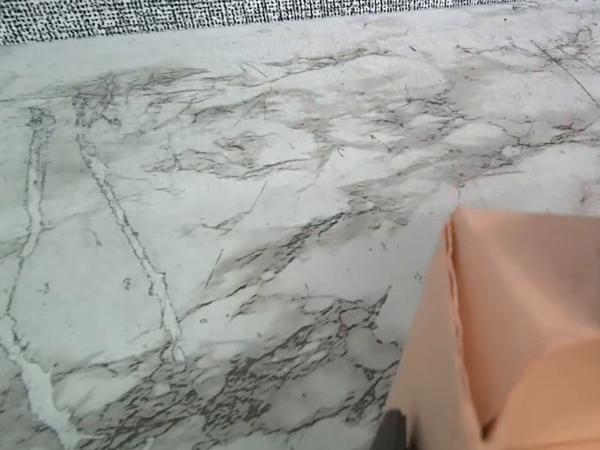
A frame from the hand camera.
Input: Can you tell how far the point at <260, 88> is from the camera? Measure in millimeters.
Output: 333
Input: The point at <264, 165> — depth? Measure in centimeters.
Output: 28.2
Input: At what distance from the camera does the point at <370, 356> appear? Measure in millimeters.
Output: 198
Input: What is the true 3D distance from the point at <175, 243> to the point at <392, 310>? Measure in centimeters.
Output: 11.7
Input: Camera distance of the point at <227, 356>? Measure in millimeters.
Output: 210
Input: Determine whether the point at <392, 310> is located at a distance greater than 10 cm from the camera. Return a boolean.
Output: True
